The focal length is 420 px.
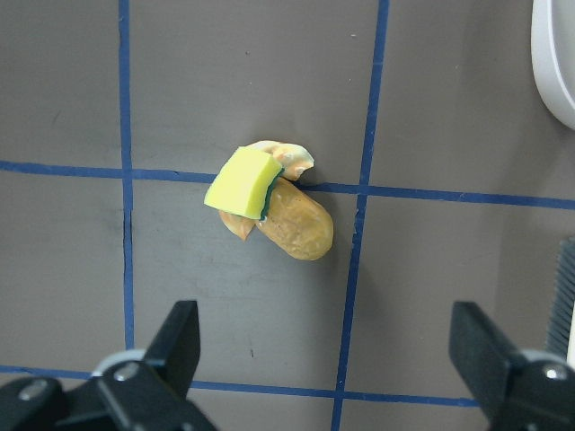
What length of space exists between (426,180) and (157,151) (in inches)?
10.72

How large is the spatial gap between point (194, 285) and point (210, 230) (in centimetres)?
6.3

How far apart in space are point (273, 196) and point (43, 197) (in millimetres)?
244

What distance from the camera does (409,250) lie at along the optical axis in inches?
16.95

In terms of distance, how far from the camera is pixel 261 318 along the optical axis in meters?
0.444

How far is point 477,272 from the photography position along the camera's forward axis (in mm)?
432

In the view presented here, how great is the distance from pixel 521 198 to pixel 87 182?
0.442 m

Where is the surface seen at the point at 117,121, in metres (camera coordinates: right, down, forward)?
(-0.174, -0.093, 0.414)

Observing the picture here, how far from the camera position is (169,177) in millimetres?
422

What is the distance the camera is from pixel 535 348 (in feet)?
1.461

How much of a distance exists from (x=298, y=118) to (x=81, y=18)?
0.230 meters

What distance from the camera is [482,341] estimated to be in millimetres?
117

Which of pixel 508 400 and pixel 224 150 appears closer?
pixel 508 400

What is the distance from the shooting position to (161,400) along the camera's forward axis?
0.087 meters

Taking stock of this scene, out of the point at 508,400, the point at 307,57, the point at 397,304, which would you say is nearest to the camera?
the point at 508,400

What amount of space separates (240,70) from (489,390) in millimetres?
363

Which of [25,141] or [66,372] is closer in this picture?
[25,141]

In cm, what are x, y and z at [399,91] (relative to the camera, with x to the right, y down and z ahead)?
(10.5, -12.1, 40.6)

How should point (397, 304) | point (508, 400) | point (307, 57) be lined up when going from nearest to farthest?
point (508, 400)
point (307, 57)
point (397, 304)

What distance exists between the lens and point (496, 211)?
42.3 centimetres

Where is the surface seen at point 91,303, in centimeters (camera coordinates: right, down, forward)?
(-21.4, 9.6, 44.3)

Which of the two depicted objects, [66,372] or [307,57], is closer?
[307,57]

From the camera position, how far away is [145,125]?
41.4 centimetres
